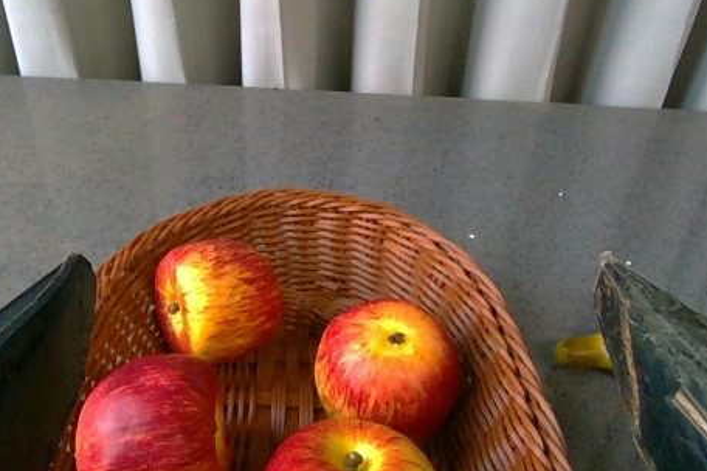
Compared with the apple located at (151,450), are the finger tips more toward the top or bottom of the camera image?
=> top
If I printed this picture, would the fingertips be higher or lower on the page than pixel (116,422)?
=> higher
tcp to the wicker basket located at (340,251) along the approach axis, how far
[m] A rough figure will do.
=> 0.23 metres
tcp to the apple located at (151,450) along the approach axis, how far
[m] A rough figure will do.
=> 0.07 metres
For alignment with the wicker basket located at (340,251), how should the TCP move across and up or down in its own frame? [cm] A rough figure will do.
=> right 3 centimetres and down 19 centimetres
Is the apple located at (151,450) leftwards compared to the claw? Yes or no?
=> yes
